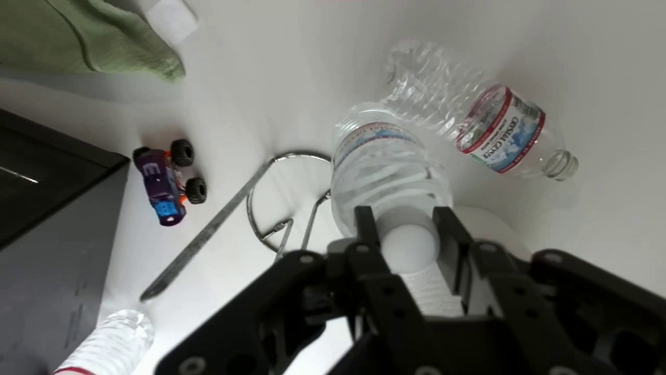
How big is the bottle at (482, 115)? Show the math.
Physical span ≈ 19.9 cm
Edge pixels: (388, 63), (577, 168)
Apparent span = √((577 − 388)² + (168 − 63)²) = 216 px
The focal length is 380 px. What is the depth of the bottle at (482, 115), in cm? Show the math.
Depth = focal length × physical span ÷ apparent span = 380 × 19.9 ÷ 216 = 35.0 cm
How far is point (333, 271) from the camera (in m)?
0.12
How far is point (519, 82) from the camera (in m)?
0.37
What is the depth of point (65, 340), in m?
0.42
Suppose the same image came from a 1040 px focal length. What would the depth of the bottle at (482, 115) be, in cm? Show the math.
Depth = focal length × physical span ÷ apparent span = 1040 × 19.9 ÷ 216 = 95.8 cm
